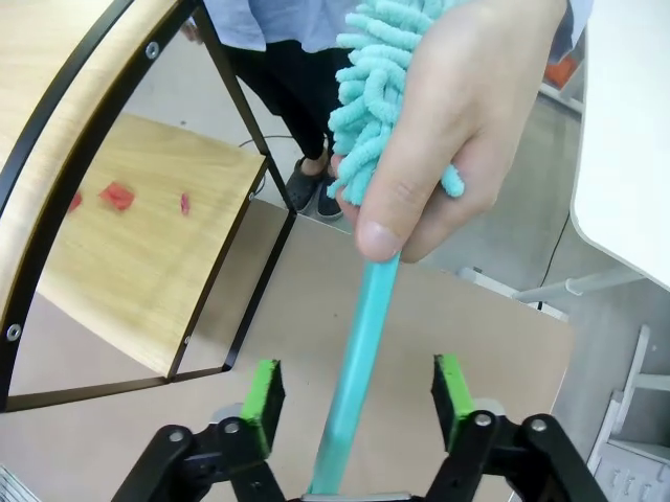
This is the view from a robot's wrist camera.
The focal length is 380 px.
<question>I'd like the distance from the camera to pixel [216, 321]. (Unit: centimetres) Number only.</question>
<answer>45.6</answer>
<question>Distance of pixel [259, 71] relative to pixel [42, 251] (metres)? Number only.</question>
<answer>0.640</answer>
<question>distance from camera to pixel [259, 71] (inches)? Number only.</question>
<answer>26.1</answer>
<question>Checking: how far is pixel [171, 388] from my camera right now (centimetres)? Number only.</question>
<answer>44.9</answer>
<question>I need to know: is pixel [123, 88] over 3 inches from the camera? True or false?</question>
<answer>True</answer>
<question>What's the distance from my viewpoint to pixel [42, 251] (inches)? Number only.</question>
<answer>5.3</answer>
